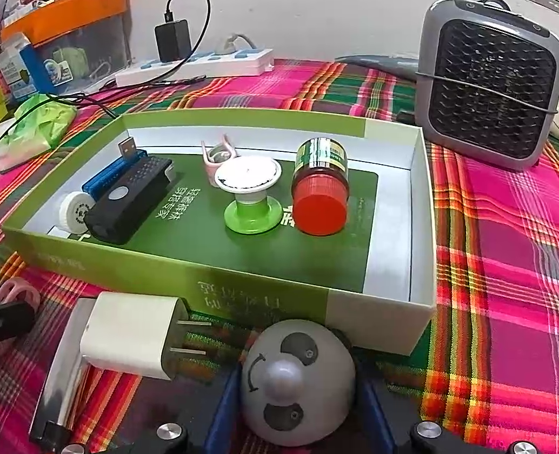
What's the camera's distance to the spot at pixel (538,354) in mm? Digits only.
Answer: 112
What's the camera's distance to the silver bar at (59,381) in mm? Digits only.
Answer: 109
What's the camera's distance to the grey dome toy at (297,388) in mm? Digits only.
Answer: 93
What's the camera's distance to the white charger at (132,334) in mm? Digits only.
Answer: 115
